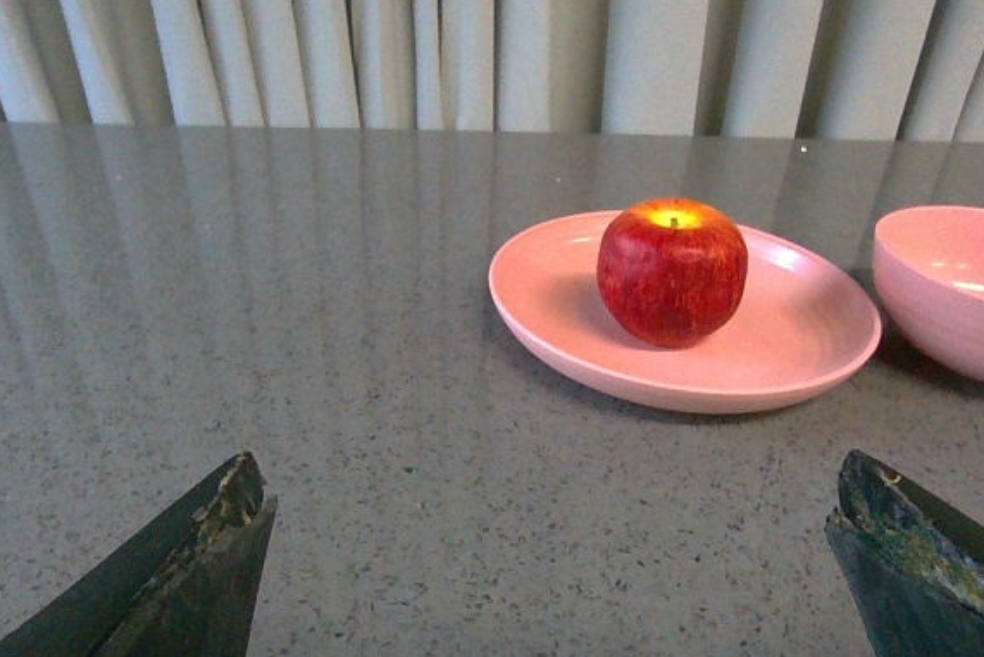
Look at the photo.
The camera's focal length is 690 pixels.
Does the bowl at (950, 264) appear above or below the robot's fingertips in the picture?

above

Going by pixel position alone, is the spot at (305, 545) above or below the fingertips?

below

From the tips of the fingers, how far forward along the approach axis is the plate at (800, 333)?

roughly 0.226 m

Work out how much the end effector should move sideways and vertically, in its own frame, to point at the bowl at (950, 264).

0.258 m to the right; 0.097 m down

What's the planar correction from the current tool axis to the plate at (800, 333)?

0.160 m to the right; 0.116 m down

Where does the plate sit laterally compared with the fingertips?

0.160 m to the right

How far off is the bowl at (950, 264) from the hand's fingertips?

roughly 0.384 m

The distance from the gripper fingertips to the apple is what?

roughly 0.227 m

